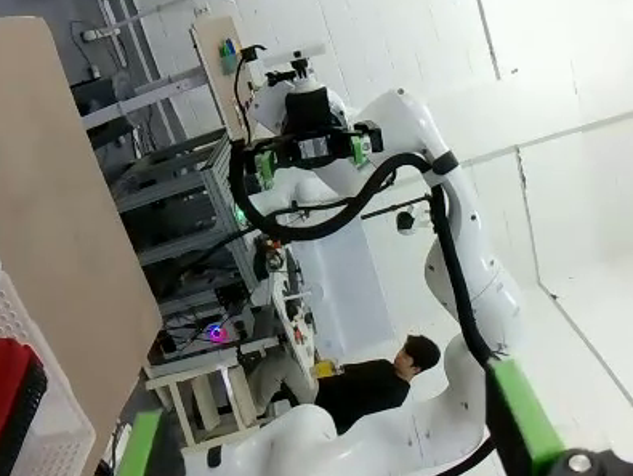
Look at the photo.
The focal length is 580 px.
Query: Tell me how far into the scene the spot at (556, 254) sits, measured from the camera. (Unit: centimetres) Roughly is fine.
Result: Approximately 414 cm
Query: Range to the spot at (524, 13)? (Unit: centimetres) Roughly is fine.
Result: Approximately 352 cm
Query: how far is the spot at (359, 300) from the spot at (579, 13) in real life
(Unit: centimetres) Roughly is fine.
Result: Approximately 258 cm
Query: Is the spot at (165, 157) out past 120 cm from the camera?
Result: Yes
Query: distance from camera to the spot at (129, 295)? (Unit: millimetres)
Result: Approximately 908 mm
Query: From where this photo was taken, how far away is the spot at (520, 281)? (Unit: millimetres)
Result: Approximately 4237 mm
